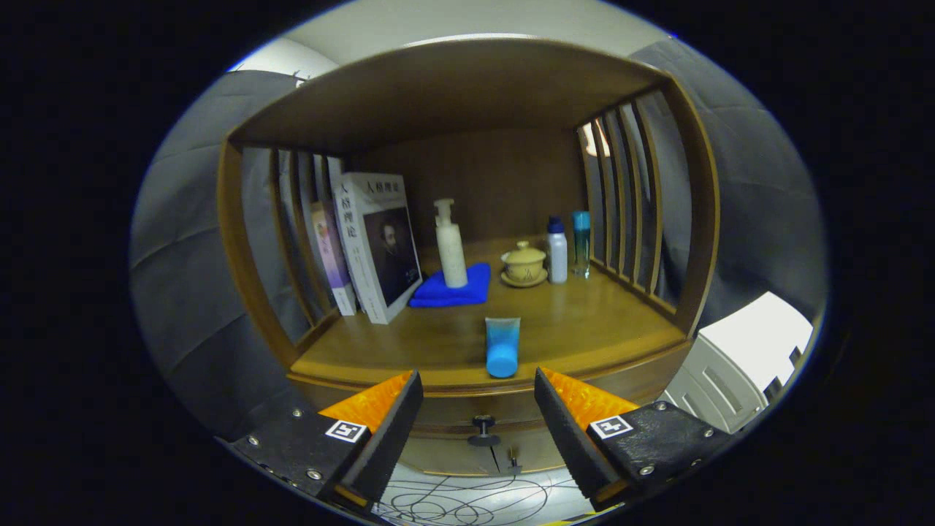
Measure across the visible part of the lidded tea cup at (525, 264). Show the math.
True size ≈ 7.2 cm
Edge pixels: (502, 264), (544, 264)
Apparent size = 544 - 502 = 42 px
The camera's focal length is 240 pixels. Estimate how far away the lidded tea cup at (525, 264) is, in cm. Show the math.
Depth = focal length · true size / apparent size = 240 · 7.2 / 42 = 41.1 cm
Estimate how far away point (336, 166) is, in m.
0.40
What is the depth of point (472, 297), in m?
0.38
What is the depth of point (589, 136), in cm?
37.7
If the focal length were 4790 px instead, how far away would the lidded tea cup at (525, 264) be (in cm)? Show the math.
Depth = focal length · true size / apparent size = 4790 · 7.2 / 42 = 821.1 cm
